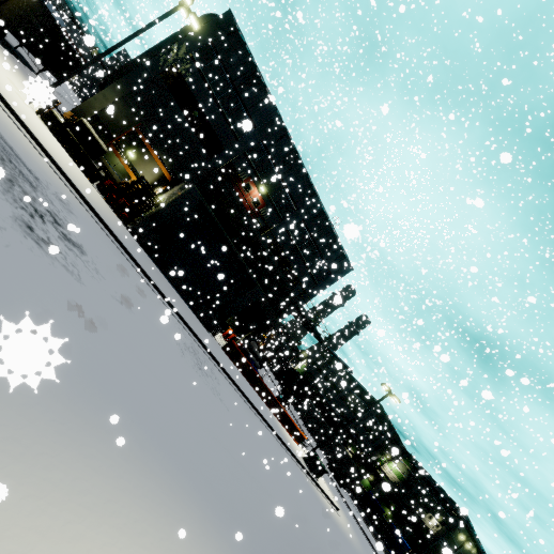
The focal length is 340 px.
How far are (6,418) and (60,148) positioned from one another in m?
17.5

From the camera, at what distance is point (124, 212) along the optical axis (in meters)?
20.6

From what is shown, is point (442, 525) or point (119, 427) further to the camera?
point (442, 525)

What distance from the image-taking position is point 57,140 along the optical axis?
1758 cm

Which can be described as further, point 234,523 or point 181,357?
point 181,357

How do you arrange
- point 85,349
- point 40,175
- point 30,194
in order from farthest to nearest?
point 40,175 → point 30,194 → point 85,349

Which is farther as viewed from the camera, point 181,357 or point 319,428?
point 319,428

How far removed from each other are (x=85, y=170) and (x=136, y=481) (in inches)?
716

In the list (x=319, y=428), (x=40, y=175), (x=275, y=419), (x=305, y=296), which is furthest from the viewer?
(x=319, y=428)

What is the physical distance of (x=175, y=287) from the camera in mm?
22840

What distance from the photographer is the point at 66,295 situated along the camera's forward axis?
7.73m

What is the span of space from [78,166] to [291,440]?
2569cm

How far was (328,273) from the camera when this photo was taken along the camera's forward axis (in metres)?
36.2

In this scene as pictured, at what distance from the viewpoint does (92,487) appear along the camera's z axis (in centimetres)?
465

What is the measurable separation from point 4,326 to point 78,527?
476 centimetres

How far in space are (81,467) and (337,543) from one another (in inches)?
803

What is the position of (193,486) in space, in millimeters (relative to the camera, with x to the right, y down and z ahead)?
(-1937, 4773, 7559)

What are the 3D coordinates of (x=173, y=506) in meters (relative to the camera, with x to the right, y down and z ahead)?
(-1.99, 4.38, 6.29)

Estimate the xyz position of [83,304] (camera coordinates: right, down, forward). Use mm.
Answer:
(-4929, 695, 8325)

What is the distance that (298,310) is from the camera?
35.4 meters

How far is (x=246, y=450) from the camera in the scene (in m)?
14.0

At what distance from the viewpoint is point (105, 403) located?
20.8 ft

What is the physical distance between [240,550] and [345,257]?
30827 mm
